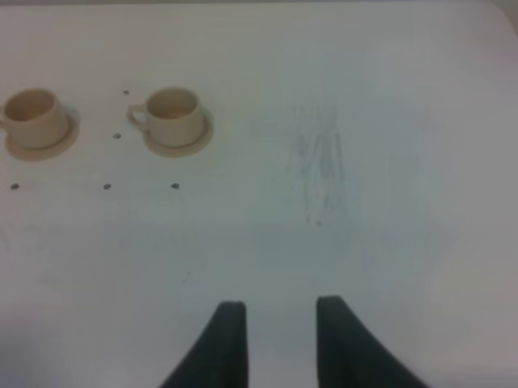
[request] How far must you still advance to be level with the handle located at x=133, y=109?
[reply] About 16.2in
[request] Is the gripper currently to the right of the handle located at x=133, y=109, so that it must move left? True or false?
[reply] True
